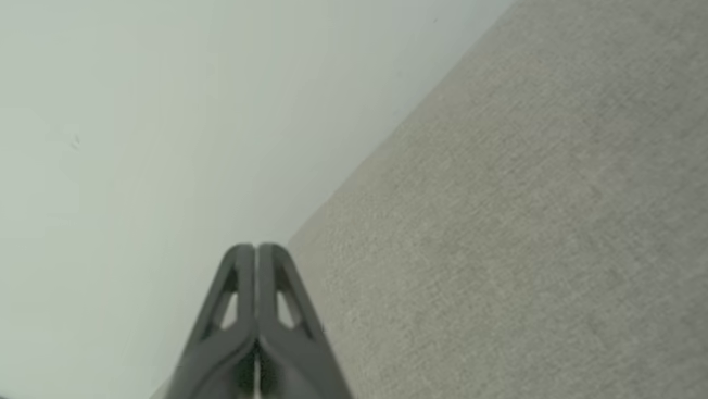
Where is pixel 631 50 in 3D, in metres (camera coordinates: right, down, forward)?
(0.132, -0.071, 0.286)

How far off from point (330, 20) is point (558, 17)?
30.2 cm

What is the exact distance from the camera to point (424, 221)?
34.5 centimetres

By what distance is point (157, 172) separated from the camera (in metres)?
0.678

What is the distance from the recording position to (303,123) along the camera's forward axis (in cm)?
66.0

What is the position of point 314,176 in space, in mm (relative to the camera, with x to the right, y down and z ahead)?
(-53, -30, 699)

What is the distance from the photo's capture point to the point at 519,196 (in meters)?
0.289

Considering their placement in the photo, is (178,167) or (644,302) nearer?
(644,302)

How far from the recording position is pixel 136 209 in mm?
703

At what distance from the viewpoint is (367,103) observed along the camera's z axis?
2.152 feet

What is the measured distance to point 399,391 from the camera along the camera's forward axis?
0.903 ft

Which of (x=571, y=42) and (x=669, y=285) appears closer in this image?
(x=669, y=285)

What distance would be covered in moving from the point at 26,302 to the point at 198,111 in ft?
1.531

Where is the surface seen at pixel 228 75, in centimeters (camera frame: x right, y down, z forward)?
(-14.8, -14.7, 62.1)

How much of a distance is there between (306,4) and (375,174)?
0.250 meters

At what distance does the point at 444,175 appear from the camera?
35.6cm

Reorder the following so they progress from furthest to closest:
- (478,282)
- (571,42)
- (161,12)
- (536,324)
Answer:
(161,12)
(571,42)
(478,282)
(536,324)

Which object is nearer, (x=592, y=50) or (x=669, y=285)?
(x=669, y=285)

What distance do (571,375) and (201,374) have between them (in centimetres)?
18.1

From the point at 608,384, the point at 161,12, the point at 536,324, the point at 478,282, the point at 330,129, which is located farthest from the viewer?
the point at 330,129

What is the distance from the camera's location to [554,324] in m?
0.230

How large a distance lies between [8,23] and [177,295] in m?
0.445
